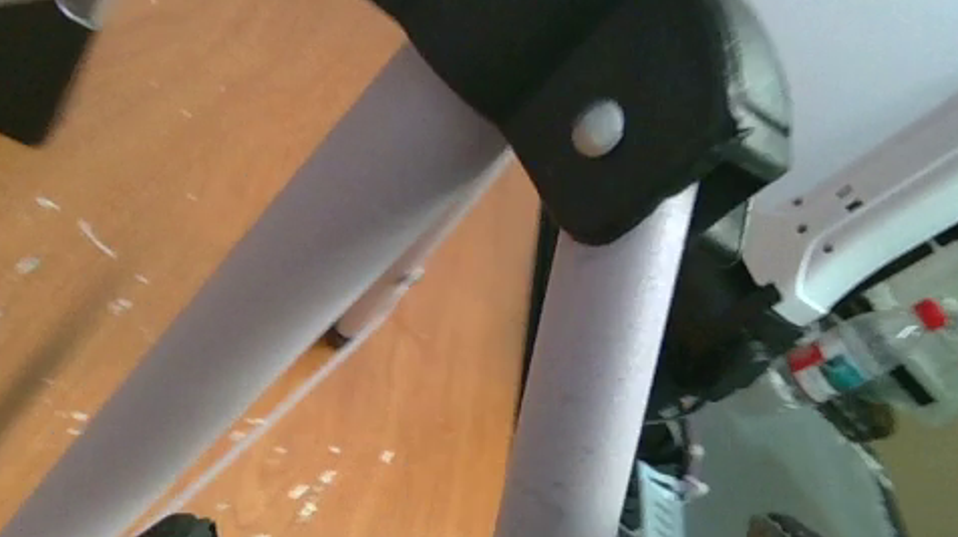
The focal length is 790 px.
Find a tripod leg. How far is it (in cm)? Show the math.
Position in the image: (608, 292)
Endpoints: (511, 458), (627, 485)
Size in the image = √((627 - 511)² + (485 - 458)²) = 119 px
True size ≈ 1.3 cm
Distance from the camera = focal length · true size / size in the image = 790 · 1.3 / 119 = 8.6 cm
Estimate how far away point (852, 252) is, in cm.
43.2
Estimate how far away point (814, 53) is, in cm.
70.9
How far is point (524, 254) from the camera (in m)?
0.62
